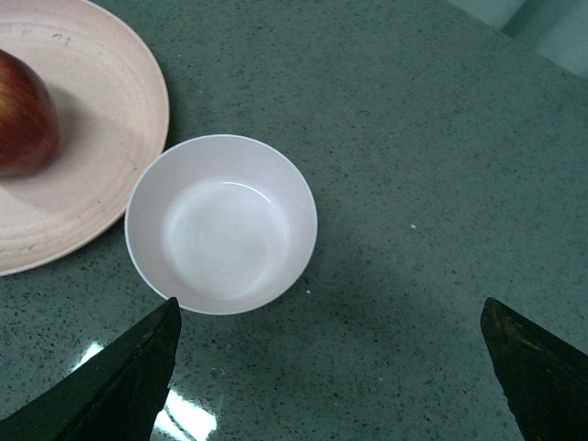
> If air were blown at the apple from the photo's middle outward, which way would the apple be pushed, right or left? Return JSON.
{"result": "left"}
> Would the apple appear on the right or left if this photo were shown mirrored? Return JSON.
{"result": "right"}
> Suppose the robot wants the plate at (103,77) to leave its view as fast as possible. Should it rotate the camera left or right? Return JSON.
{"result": "right"}
